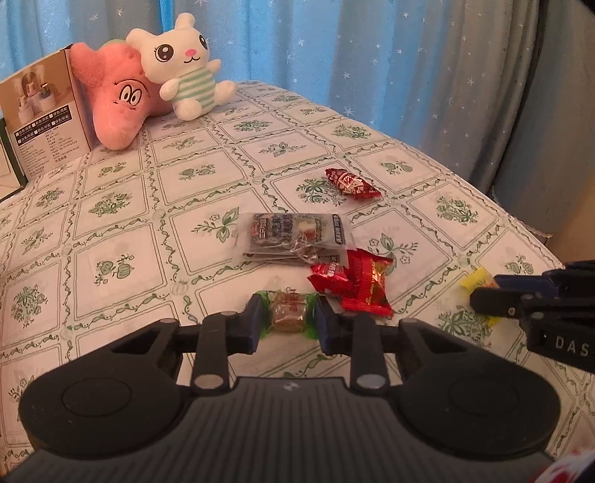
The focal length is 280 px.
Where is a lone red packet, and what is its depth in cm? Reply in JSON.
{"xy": [353, 183], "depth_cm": 24.5}
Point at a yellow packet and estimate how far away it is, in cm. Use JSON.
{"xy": [474, 279], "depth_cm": 16.9}
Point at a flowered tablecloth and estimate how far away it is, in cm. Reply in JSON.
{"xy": [123, 237], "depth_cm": 21.1}
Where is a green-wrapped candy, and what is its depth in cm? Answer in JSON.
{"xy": [286, 310], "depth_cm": 14.0}
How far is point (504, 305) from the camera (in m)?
0.129
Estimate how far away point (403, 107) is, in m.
0.824
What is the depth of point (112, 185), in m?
0.268
